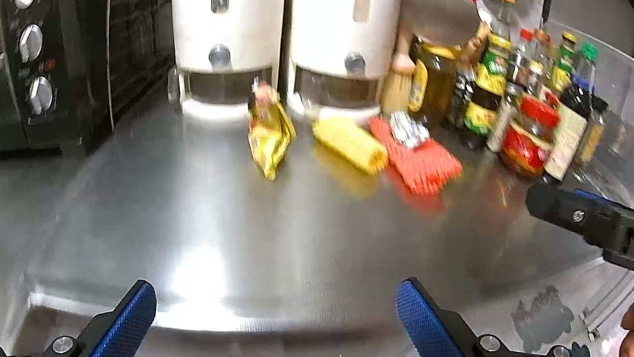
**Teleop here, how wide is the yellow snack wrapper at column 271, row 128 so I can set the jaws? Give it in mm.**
49 mm.

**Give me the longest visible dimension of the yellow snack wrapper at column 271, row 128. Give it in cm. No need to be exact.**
9 cm.

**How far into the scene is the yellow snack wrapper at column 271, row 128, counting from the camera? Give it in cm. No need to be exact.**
30 cm.

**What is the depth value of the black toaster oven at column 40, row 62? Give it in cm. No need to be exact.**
23 cm.

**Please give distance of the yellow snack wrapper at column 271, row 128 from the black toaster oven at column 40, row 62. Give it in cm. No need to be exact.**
28 cm.

